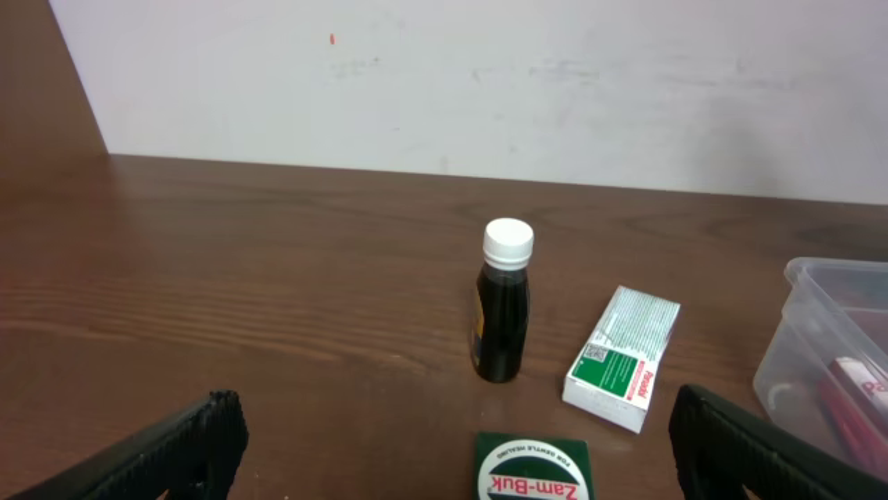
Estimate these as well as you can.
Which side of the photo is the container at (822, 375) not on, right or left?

Left.

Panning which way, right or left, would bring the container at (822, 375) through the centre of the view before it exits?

Right.

